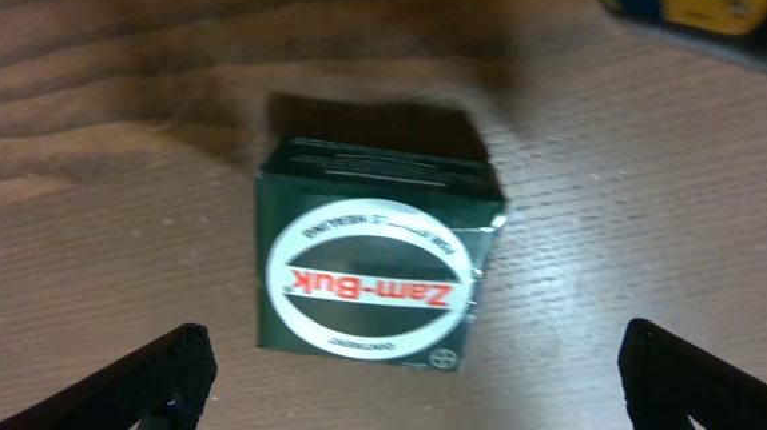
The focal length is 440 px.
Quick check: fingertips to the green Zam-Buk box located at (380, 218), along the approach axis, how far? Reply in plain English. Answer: The gripper's remaining advance to be level with the green Zam-Buk box located at (380, 218) is 2.2 centimetres.
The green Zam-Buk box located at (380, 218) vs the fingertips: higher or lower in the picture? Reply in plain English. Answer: The green Zam-Buk box located at (380, 218) is higher in the picture.
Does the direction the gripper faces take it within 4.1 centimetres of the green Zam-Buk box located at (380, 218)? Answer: Yes.
